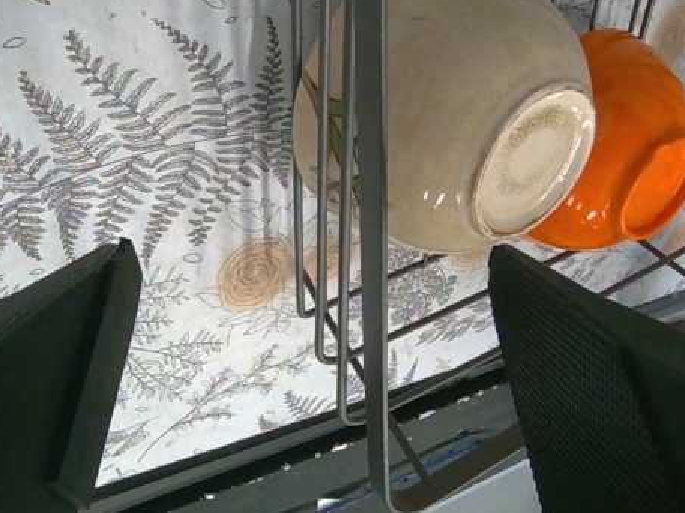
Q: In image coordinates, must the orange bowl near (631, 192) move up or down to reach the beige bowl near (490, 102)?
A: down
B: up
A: B
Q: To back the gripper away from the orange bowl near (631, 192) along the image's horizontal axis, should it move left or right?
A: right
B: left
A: B
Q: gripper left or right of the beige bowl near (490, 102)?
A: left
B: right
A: A
